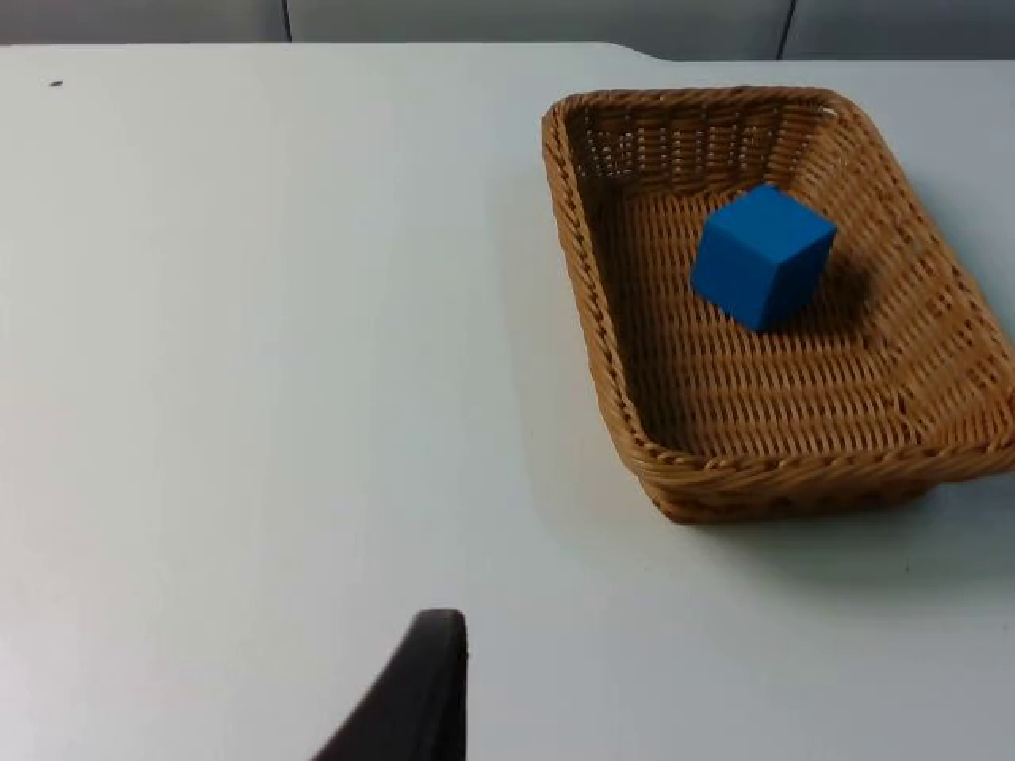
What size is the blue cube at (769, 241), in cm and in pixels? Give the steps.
Physical span ≈ 7.1 cm
Edges: (727, 313), (794, 200)
Span in pixels = sqrt((794 - 727)^2 + (313 - 200)^2) = 131 px
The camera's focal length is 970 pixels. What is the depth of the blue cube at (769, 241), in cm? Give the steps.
Depth = focal length * physical span / span in pixels = 970 * 7.1 / 131 = 52.6 cm
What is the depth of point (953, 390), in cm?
48.6
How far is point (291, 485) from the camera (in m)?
0.483
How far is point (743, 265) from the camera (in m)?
0.527
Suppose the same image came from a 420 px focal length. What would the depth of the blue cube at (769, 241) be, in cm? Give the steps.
Depth = focal length * physical span / span in pixels = 420 * 7.1 / 131 = 22.8 cm
